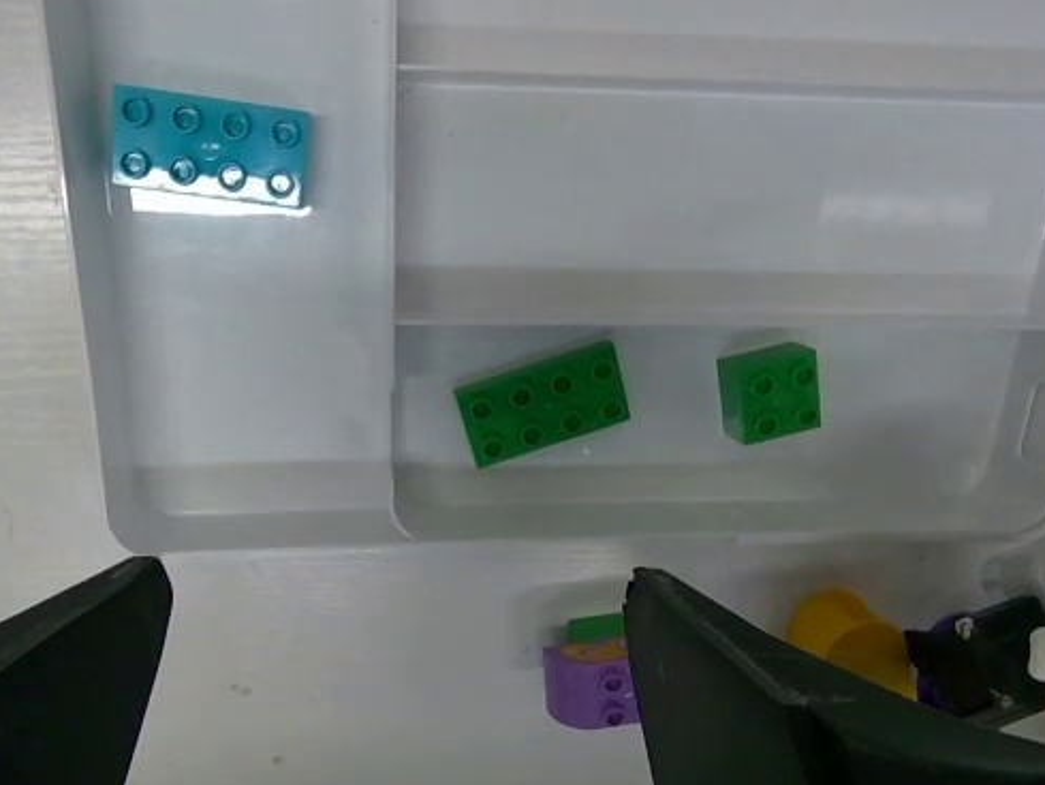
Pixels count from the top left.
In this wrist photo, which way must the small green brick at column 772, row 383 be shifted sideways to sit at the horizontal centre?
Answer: Left
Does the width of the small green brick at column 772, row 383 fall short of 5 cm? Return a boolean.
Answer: True
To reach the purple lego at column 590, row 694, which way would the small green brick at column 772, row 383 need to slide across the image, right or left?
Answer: Left
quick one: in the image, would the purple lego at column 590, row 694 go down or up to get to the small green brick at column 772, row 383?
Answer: Up
